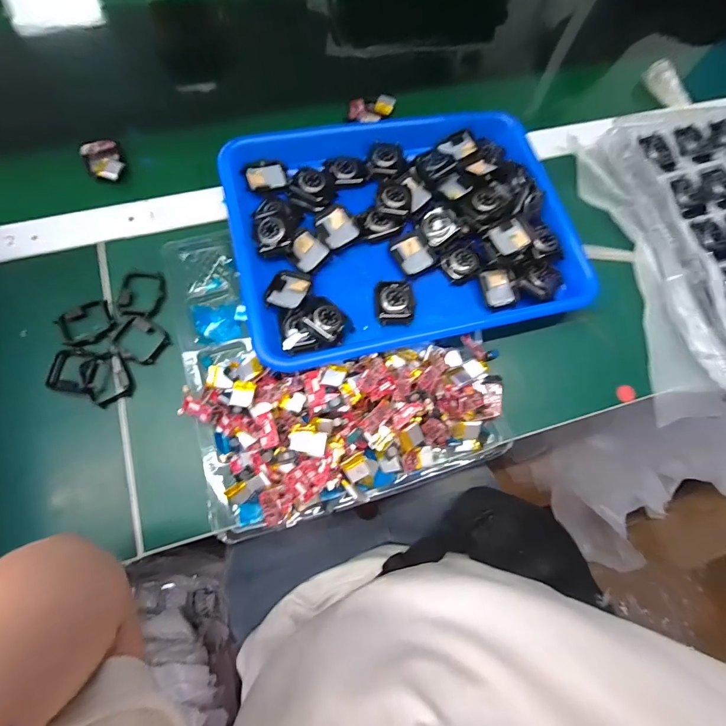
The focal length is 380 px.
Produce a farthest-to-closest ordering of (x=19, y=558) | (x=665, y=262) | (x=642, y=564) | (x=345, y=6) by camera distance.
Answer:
(x=345, y=6)
(x=642, y=564)
(x=665, y=262)
(x=19, y=558)

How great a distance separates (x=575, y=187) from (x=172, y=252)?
1.463 feet

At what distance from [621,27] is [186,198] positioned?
1.156 m

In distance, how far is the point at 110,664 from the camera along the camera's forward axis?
0.625 ft

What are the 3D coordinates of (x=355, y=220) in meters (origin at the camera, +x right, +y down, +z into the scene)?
(-0.008, -0.139, 0.370)

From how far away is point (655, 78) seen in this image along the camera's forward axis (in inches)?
19.08

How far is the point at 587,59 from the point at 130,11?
128.4 centimetres

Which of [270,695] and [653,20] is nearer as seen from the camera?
[270,695]

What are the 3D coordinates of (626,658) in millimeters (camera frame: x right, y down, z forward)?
(146, 164, 210)

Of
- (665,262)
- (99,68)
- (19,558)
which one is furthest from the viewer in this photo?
(99,68)

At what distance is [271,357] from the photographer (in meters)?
0.314

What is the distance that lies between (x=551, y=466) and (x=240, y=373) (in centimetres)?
64.5

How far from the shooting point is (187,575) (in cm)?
79.4

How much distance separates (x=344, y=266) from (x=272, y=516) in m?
0.229

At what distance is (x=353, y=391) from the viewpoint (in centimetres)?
31.2

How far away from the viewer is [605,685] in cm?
20.5

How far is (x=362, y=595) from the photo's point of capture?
33.6 centimetres

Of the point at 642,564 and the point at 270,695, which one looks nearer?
the point at 270,695

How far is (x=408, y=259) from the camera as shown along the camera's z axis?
1.209 ft

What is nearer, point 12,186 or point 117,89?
point 12,186

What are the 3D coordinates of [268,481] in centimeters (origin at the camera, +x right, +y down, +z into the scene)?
(-7.7, 9.6, 30.6)

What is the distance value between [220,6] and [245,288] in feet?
3.231

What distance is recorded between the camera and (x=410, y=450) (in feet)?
1.015
